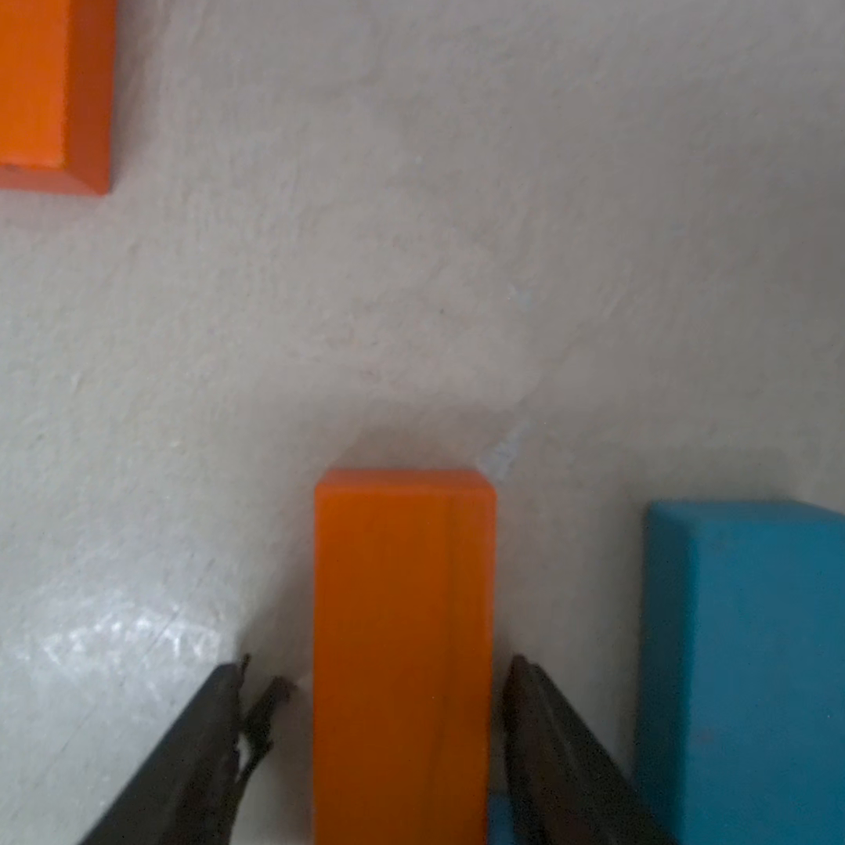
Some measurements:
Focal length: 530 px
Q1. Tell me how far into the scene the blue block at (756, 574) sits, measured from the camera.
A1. Around 0.084 metres

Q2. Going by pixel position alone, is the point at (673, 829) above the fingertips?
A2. No

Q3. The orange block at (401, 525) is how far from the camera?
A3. Around 0.079 metres

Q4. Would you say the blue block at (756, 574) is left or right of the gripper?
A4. Right

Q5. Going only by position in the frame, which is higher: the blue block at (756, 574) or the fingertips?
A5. The blue block at (756, 574)

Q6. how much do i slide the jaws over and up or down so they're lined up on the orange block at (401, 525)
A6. Right: 0.003 metres; up: 0.038 metres

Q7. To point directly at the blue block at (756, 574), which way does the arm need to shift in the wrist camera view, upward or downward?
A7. Up

